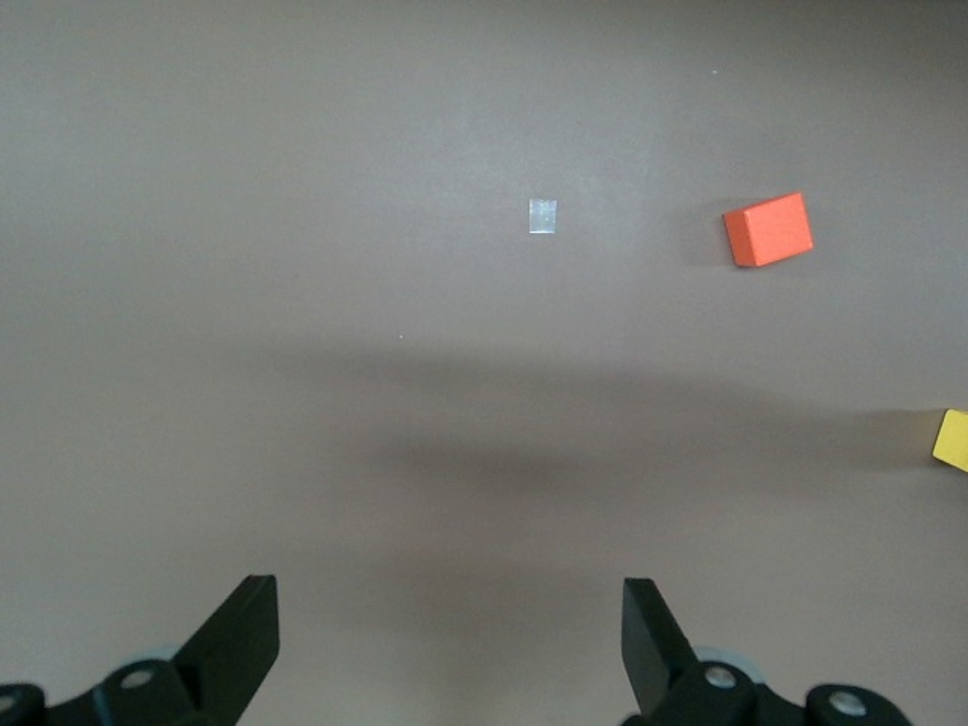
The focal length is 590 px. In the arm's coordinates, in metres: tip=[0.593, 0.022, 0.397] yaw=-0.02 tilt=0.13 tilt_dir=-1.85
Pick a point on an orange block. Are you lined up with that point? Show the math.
Orange block: pixel (767, 230)
Spot straight below the gripper: (492, 345)
Gap right in the picture ~ 0.233 m
Gap up in the picture ~ 0.103 m
Picture right, in the arm's axes = (cos(yaw), sin(yaw)) = (cos(-0.02), sin(-0.02)) = (1.000, -0.020)
Picture up, in the arm's axes = (-sin(yaw), cos(yaw)) = (0.020, 1.000)
Move = gap right * picture right + gap up * picture up = 0.233 * (1.000, -0.020) + 0.103 * (0.020, 1.000) = (0.235, 0.098) m
Target = tip + move = (0.593, 0.022) + (0.235, 0.098) = (0.828, 0.120) m
Distance to move = sqrt(0.235**2 + 0.098**2) = 0.255 m
Lined up (within 0.02 m)? 0.255 >= 0.02, so no
